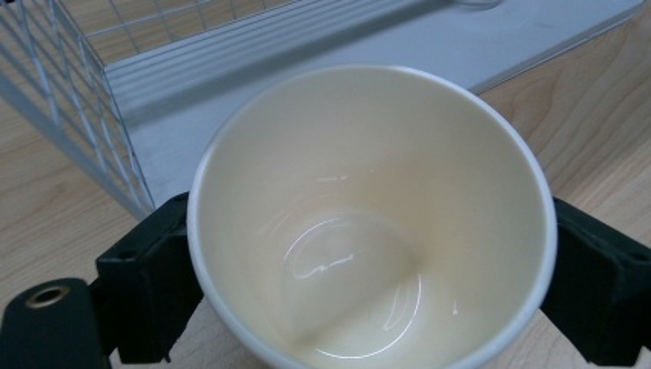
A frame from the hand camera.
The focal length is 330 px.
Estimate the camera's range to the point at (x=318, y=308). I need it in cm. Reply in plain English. In this image, the depth of the point at (x=318, y=308) is roughly 10.8 centimeters.
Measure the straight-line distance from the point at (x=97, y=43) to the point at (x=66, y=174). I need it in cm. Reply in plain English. The distance from the point at (x=97, y=43) to the point at (x=66, y=174) is 13.2 centimeters.
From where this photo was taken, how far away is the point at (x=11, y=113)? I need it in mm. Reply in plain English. The point at (x=11, y=113) lies at roughly 229 millimeters from the camera.
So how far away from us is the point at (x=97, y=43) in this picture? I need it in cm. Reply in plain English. The camera sees the point at (x=97, y=43) at a depth of 27.0 centimeters.
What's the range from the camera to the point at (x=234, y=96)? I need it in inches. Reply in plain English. In this image, the depth of the point at (x=234, y=96) is roughly 8.4 inches.
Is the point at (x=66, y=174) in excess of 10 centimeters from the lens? Yep
